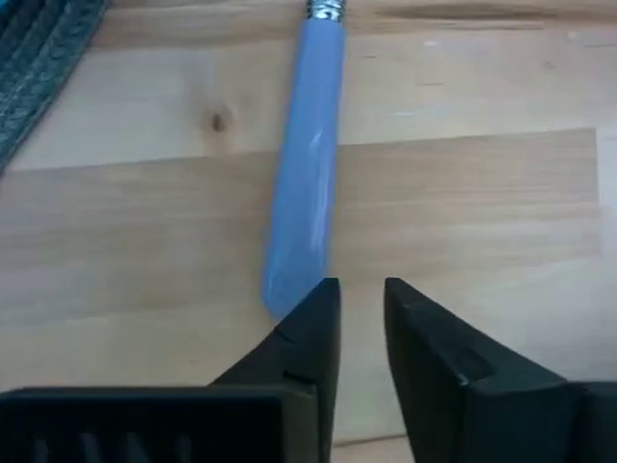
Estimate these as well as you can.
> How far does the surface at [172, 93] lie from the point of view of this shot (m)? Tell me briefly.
The range from the camera to the surface at [172, 93] is 0.128 m.
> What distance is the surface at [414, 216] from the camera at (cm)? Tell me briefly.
The range from the camera to the surface at [414, 216] is 13.7 cm.
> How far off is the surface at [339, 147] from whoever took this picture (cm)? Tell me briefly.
The depth of the surface at [339, 147] is 13.3 cm.
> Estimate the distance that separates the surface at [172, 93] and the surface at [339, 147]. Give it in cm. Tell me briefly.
Going straight from the surface at [172, 93] to the surface at [339, 147] covers 5.3 cm.
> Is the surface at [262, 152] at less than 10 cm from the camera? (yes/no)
No.
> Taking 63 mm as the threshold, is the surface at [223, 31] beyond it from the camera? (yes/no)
Yes.
